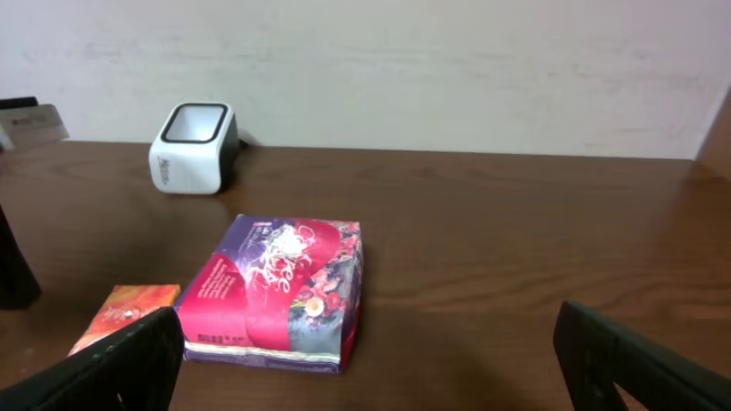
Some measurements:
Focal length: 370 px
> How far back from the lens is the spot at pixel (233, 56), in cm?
52.9 cm
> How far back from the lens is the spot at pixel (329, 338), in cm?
23.1 cm
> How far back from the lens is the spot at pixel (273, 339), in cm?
23.3 cm
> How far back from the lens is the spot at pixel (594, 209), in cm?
44.9 cm
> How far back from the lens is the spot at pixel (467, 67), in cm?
52.8 cm
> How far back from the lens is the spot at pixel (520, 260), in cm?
36.4 cm
